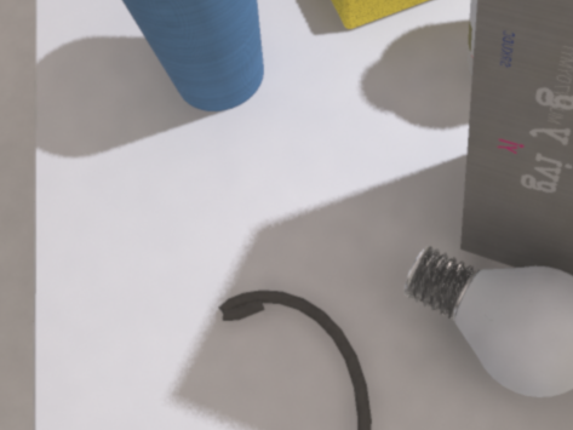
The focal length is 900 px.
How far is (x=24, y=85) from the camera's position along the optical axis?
1.714 metres

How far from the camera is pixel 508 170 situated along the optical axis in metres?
0.351

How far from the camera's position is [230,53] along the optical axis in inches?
17.55

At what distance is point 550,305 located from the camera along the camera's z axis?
353 millimetres

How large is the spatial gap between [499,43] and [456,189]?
16.3 cm

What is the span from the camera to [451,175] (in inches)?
17.71

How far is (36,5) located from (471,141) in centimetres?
31.4

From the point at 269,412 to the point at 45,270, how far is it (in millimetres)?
139

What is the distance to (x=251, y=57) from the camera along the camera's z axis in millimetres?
463

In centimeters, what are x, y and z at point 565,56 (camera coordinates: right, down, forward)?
(8.8, -5.0, 28.1)

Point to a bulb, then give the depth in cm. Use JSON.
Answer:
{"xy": [516, 320], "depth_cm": 35.4}

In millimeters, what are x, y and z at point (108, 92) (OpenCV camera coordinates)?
(-99, -68, 506)

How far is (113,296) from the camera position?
444mm

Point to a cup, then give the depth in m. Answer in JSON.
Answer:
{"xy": [194, 16], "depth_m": 0.410}

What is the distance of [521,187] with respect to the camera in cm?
35.7
